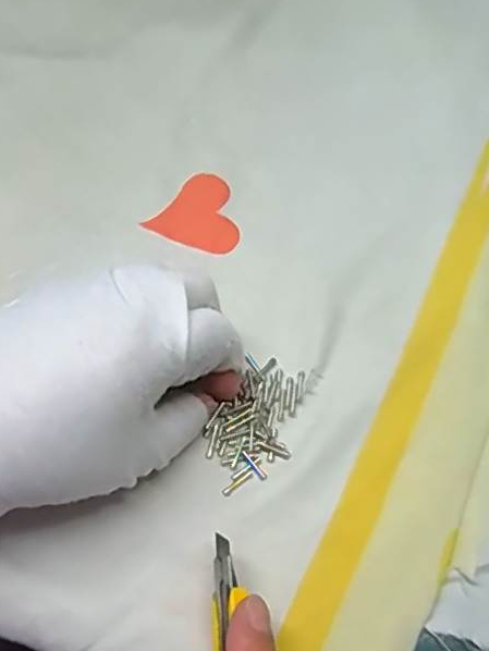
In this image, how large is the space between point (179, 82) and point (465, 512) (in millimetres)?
268

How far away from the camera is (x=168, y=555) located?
25.1cm

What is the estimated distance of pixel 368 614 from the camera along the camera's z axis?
0.785 feet

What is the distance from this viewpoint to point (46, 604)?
24.2 centimetres

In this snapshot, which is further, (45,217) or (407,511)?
(45,217)

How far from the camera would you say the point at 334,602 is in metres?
0.242

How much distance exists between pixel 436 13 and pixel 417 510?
28.8 cm

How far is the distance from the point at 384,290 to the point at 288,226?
58 mm

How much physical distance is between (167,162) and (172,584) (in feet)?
0.692

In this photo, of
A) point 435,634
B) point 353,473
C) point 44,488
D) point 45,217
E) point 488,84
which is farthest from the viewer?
point 488,84

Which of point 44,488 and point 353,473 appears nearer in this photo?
point 44,488

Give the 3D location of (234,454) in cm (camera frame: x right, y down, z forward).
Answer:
(-0.4, 5.6, 27.1)

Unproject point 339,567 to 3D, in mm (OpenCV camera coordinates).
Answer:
(39, 99, 249)

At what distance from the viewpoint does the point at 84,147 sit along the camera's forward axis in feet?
1.136

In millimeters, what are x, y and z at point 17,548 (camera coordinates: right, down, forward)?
(-92, 90, 250)

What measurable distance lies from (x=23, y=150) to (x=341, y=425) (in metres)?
0.218

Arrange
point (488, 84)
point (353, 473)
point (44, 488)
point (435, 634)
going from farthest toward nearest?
point (488, 84) → point (353, 473) → point (435, 634) → point (44, 488)

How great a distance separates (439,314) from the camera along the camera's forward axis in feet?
0.980

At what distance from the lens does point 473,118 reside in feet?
1.153

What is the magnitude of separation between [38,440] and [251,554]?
10.1 centimetres

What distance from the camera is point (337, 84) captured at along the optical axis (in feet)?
1.195

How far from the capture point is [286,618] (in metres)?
0.240

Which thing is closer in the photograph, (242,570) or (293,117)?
(242,570)
